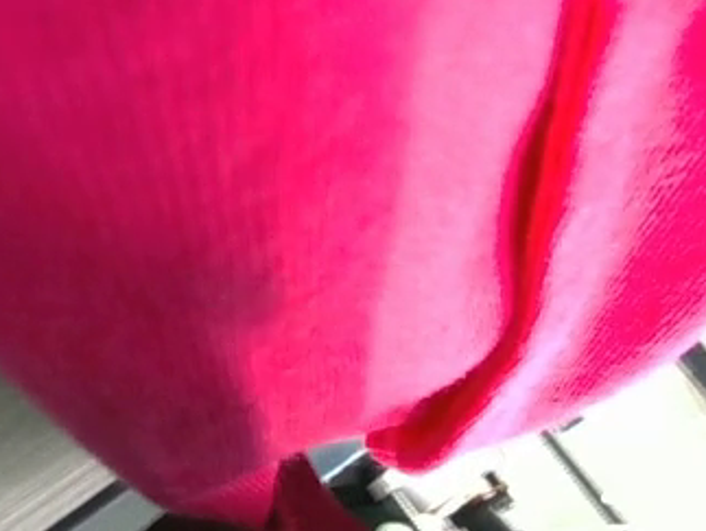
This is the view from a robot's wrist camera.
- how far apart pixel (425, 237) and the red cloth seen at (230, 130)
(Unit: inches) Round it.
- 1 inch
- Distance of pixel (425, 237) from the lens (inches)? Round it.
- 3 inches
- Tell me the distance between the camera and pixel (36, 49). (Unit: inches) Round it.
- 2 inches
- depth of pixel (25, 352)
(Unit: inches) Round it.
- 3 inches
- How far apart are pixel (551, 103) and pixel (36, 49) in real space, point to point (inches)? Round it.
- 2 inches
- Tell me the distance from the viewpoint to pixel (414, 208). (Unit: inches) Round it.
- 3 inches
- Depth estimate for pixel (77, 291), please. (Unit: inches) Round it.
- 3 inches
- Camera distance of pixel (551, 103) (inches)? Round it.
- 3 inches
